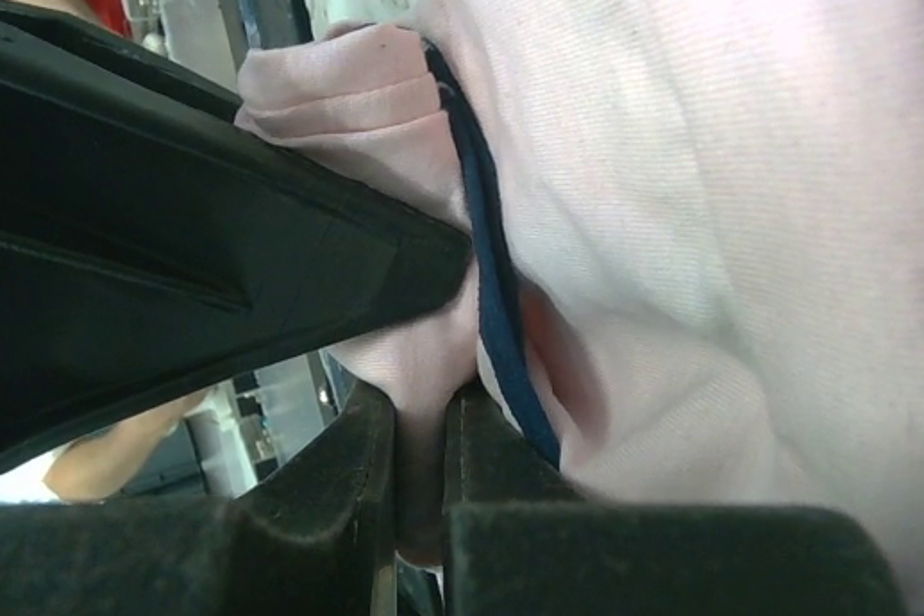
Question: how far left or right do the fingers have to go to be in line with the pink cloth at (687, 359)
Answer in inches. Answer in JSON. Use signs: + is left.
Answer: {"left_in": -1.2}

